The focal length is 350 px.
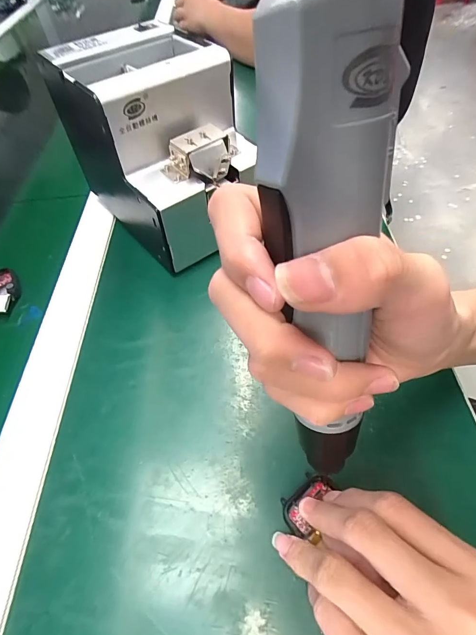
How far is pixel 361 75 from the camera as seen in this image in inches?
3.29

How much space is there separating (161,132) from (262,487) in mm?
292

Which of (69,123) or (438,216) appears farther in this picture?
(438,216)

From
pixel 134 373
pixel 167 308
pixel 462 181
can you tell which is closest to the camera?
pixel 134 373

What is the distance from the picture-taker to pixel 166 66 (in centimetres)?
28.1

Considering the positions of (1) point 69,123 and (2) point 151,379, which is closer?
(2) point 151,379

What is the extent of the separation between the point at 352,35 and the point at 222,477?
9.12 inches

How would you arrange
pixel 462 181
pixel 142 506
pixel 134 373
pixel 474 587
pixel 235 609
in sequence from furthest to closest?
pixel 462 181
pixel 134 373
pixel 142 506
pixel 235 609
pixel 474 587

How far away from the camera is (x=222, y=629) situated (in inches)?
7.43

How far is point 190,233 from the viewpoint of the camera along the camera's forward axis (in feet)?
1.051

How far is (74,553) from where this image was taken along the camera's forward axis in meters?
0.212

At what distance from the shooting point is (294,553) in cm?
18.8

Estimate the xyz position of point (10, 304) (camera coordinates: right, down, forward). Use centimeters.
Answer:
(-21.5, -1.2, 33.2)

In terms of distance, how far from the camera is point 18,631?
0.194 meters

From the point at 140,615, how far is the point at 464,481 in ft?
0.683

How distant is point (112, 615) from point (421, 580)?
16.3 centimetres

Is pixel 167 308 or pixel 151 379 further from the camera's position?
pixel 167 308

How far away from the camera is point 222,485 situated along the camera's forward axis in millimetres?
231

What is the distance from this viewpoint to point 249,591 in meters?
0.198

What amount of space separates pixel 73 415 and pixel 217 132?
25.4 cm

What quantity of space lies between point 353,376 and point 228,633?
6.45 inches

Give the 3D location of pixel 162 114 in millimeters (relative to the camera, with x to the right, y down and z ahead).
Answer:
(-62, -168, 292)

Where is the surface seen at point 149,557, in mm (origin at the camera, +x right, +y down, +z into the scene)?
(-53, 142, 209)
